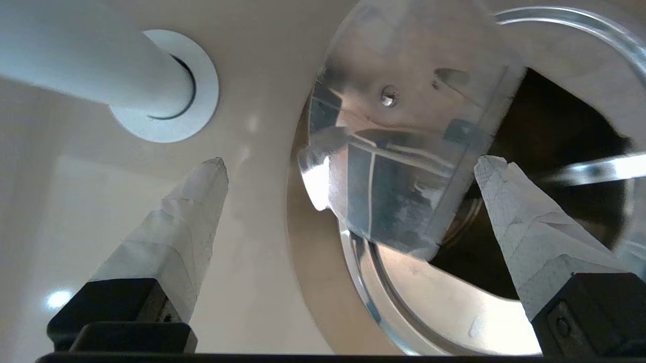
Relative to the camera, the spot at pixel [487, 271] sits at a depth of 219 mm.
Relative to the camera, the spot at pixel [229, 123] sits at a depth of 195 mm.
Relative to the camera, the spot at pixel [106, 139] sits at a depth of 184 mm.
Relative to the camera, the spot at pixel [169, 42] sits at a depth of 189 mm.
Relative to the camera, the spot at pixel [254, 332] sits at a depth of 197 mm.
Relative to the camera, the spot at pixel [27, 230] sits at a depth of 178 mm.
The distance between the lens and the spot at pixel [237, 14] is 196 mm.
